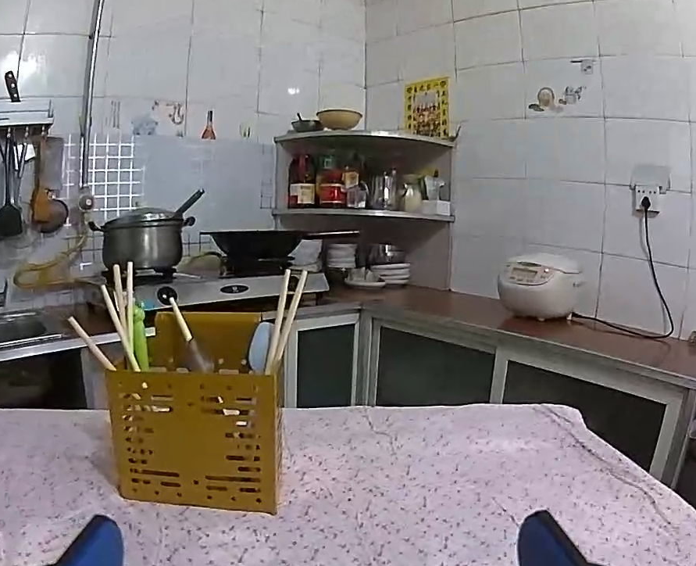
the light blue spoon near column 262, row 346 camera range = 0.4 m
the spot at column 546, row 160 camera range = 1.7 m
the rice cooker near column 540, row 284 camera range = 1.4 m
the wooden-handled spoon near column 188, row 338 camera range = 0.4 m
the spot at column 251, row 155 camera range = 2.0 m
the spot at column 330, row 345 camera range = 1.6 m
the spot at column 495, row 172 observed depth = 1.9 m
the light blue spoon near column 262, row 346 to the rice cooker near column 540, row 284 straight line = 1.2 m
